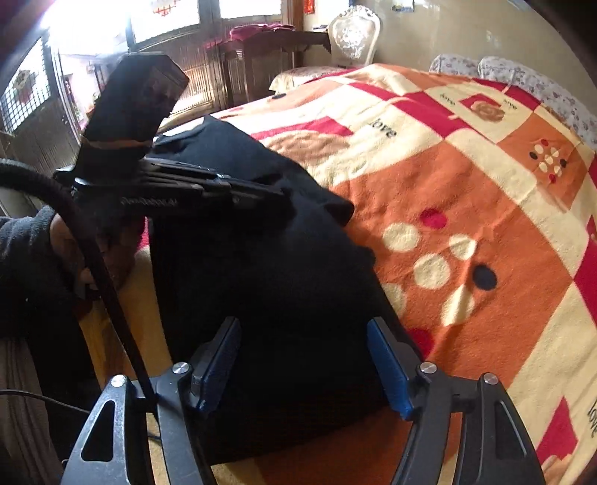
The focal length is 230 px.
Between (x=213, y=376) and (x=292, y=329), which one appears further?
(x=292, y=329)

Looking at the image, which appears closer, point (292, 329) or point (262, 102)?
point (292, 329)

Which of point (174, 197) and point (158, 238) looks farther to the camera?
point (158, 238)

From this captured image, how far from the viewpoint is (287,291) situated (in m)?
0.127

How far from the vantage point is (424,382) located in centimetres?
6.2

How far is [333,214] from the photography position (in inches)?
6.60

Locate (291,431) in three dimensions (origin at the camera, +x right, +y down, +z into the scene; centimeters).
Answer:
(-0.5, 8.8, 9.9)

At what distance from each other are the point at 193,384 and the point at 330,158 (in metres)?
0.262

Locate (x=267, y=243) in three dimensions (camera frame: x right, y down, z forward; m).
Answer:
(-0.021, -0.014, 0.147)

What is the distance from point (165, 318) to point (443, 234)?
0.237 metres

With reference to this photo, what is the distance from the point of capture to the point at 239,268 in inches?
5.51

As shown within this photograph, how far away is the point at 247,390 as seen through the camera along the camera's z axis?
10.8 cm

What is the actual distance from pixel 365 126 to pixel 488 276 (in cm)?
26.6

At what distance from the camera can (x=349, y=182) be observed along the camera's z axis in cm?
22.5

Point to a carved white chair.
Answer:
(355, 36)

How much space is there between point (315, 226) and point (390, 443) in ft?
0.467

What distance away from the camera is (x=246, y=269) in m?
0.138

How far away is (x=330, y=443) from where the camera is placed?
0.097 metres
